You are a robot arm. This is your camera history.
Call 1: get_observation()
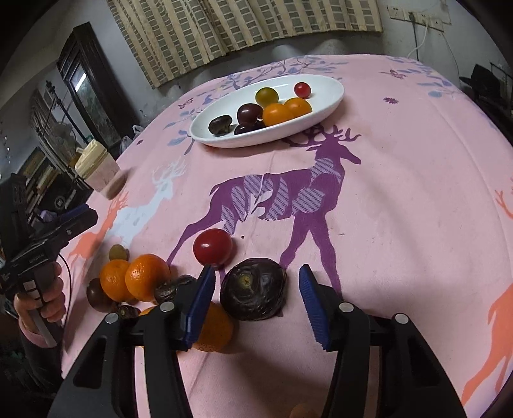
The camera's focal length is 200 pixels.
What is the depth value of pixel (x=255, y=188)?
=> 0.20 m
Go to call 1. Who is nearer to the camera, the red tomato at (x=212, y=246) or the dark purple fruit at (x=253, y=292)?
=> the dark purple fruit
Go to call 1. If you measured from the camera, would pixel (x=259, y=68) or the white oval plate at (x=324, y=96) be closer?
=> the white oval plate at (x=324, y=96)
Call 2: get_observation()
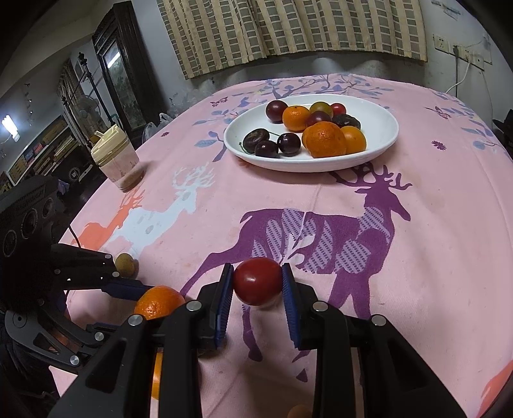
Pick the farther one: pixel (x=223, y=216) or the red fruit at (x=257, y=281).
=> pixel (x=223, y=216)
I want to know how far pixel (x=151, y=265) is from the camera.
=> 0.19 m
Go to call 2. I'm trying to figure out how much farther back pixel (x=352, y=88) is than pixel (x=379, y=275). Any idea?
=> 0.25 m
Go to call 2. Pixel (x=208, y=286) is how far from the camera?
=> 0.10 m
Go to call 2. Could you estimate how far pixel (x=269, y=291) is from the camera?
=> 0.11 m
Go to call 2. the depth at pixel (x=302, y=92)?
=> 0.40 m
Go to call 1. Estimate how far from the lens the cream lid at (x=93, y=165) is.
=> 0.28 m
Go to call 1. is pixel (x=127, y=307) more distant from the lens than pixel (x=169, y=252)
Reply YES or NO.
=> NO
